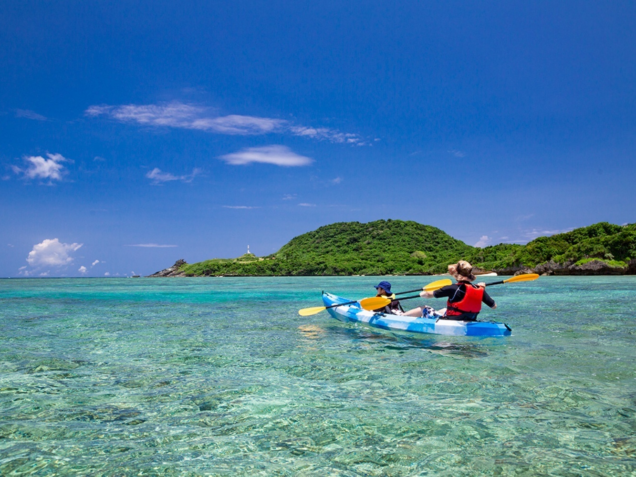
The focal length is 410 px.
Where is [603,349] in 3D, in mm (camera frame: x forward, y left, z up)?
(7688, -5350, -2093)

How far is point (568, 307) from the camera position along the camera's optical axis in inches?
622

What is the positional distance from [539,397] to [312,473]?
3220 millimetres

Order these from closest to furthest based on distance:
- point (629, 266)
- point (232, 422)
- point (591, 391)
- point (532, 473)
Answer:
1. point (532, 473)
2. point (232, 422)
3. point (591, 391)
4. point (629, 266)

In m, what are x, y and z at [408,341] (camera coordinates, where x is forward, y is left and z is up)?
(8.93, -1.96, -2.23)

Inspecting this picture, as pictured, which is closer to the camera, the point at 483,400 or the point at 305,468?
the point at 305,468

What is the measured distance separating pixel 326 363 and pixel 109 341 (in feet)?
18.4

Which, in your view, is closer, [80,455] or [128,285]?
[80,455]

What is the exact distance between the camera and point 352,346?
845cm

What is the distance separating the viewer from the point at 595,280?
130ft

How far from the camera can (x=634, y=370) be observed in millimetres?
6144

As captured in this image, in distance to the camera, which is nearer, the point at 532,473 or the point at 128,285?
the point at 532,473

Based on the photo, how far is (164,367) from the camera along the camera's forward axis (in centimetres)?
682

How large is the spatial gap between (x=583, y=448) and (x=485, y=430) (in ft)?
2.62

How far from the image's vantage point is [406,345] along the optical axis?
844cm

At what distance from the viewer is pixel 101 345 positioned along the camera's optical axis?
9.04m

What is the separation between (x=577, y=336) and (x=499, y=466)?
7523 millimetres

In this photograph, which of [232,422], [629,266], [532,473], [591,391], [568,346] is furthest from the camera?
[629,266]

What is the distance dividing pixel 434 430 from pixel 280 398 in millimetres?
1944

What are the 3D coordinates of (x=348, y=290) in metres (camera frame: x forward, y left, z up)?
(34.51, -2.56, -4.35)

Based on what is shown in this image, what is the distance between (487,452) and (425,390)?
183 cm

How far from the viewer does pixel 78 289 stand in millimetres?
38029

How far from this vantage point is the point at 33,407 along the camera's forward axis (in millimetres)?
4848
